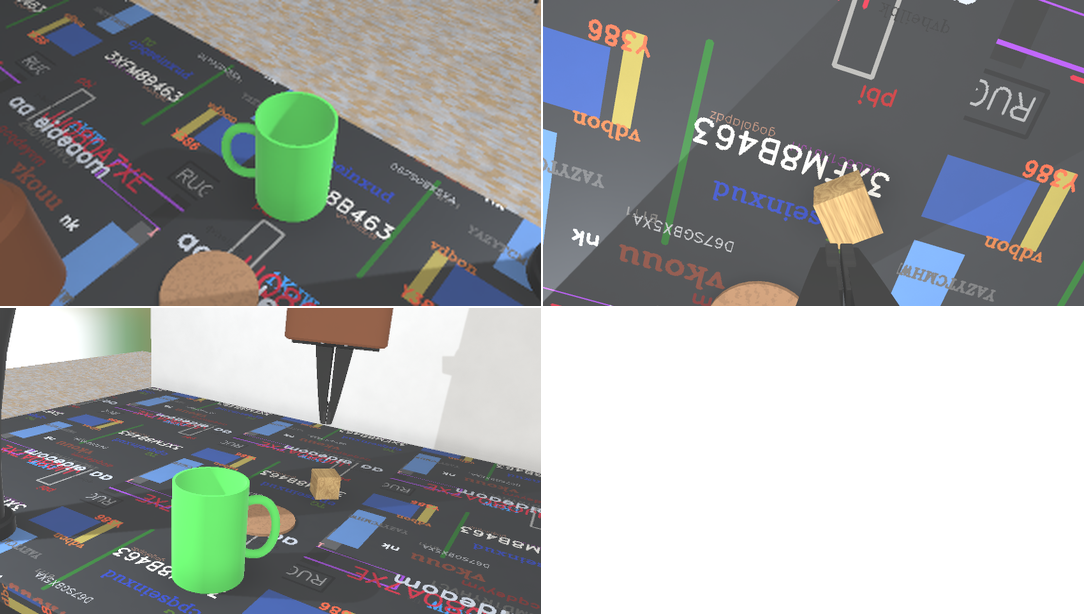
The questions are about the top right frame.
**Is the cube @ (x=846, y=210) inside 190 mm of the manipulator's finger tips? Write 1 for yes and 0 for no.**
1

